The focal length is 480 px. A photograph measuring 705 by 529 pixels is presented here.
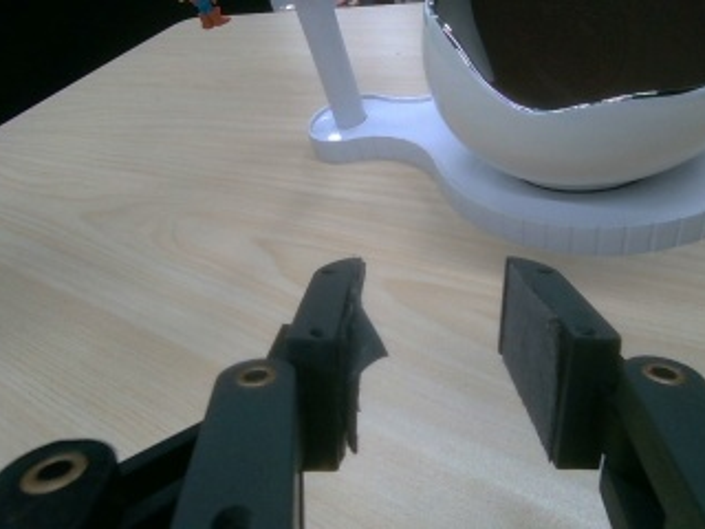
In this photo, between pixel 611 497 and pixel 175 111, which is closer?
pixel 611 497

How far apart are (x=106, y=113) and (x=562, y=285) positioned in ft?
1.626

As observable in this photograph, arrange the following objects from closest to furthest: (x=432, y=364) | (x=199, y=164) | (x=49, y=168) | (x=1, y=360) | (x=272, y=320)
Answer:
1. (x=432, y=364)
2. (x=272, y=320)
3. (x=1, y=360)
4. (x=199, y=164)
5. (x=49, y=168)

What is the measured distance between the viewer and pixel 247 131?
36.6 cm

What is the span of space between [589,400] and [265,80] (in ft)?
1.375

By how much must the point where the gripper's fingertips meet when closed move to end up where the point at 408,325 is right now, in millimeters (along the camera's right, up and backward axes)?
(6, -18, -84)

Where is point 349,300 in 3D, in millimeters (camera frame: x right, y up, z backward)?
(0, -7, -88)

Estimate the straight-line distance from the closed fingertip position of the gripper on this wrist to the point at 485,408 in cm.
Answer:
7.1

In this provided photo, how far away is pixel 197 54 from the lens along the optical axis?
53.5 centimetres

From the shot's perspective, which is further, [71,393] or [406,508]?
[71,393]

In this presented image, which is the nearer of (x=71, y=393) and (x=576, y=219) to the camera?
(x=576, y=219)

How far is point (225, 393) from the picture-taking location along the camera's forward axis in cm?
6.7

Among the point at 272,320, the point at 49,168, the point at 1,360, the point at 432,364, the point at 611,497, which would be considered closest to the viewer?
the point at 611,497

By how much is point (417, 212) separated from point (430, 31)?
0.089 m

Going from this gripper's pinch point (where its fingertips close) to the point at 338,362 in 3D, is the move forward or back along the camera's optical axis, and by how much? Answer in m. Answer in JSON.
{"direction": "back", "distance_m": 0.037}

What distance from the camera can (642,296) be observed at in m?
0.172

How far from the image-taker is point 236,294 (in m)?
0.240

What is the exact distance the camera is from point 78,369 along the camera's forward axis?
234 millimetres

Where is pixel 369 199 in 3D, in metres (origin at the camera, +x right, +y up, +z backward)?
(0.010, 0.036, -0.264)

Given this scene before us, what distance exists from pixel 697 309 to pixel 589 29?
11.2cm

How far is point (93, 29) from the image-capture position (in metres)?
0.707

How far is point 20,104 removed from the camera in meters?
0.641

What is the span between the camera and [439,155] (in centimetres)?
24.9

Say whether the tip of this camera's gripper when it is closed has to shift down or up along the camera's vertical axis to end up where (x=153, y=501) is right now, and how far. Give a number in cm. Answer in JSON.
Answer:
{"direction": "down", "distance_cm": 2.4}

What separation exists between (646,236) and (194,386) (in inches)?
7.66

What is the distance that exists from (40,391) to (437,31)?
0.234m

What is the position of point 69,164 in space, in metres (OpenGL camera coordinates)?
(-0.232, 0.083, -0.412)
